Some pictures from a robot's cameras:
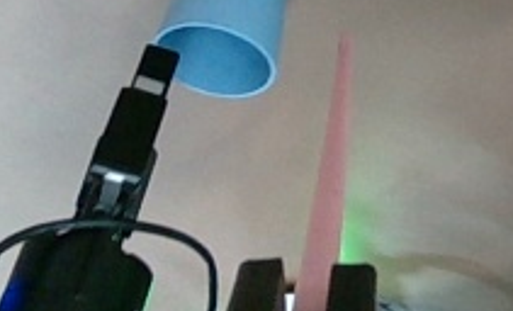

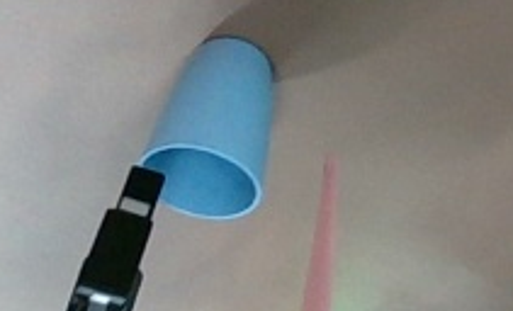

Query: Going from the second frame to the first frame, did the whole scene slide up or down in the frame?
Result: Up.
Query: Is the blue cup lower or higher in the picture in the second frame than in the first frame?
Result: Lower.
